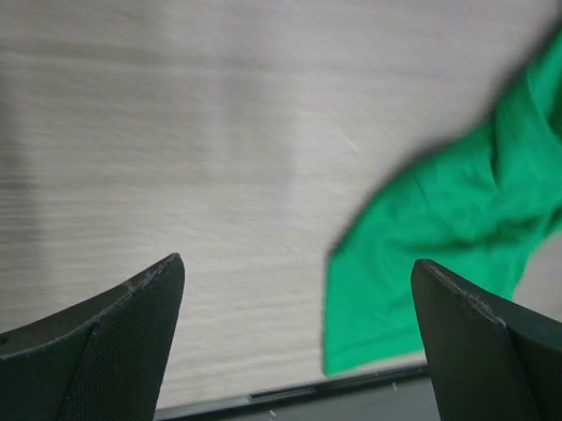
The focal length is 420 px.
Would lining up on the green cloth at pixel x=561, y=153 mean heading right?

Yep

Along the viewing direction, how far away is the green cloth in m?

0.304 metres

